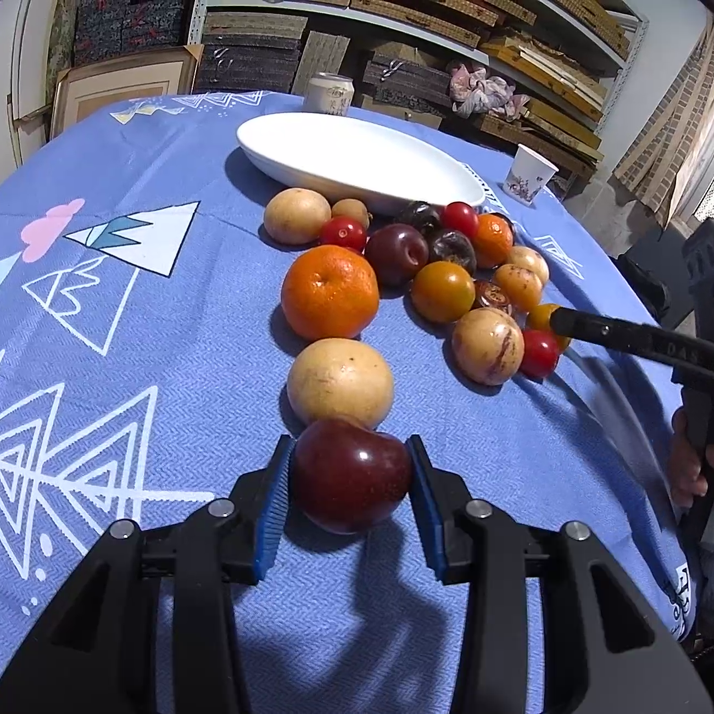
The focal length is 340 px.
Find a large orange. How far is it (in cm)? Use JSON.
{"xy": [329, 291], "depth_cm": 14.6}
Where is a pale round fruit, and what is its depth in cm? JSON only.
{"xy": [340, 382], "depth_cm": 12.6}
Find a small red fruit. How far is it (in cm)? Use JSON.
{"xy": [538, 352], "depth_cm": 18.5}
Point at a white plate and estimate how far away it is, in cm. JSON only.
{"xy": [354, 154], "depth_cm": 33.9}
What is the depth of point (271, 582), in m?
0.10
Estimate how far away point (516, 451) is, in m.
0.16
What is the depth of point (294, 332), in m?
0.17
